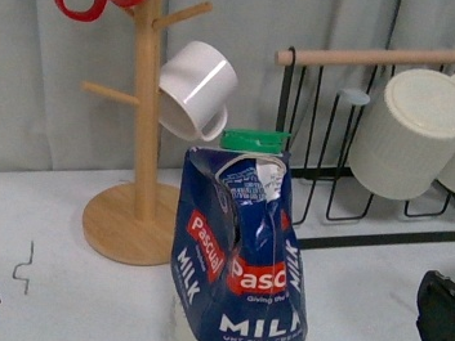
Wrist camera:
Which vertical way does the arm shift, in its camera's picture, to aim straight at the milk located at x=240, y=300?
a. up
b. down
b. down
Which side of the fingers is the milk located at x=240, y=300 on, and how far over?
a. 3.2 cm left
b. 3.2 cm right
b. 3.2 cm right
Distance from the jaw tips to the milk located at x=240, y=300 along the approach axis?
a. 18.7 cm
b. 9.6 cm
c. 36.5 cm
b. 9.6 cm
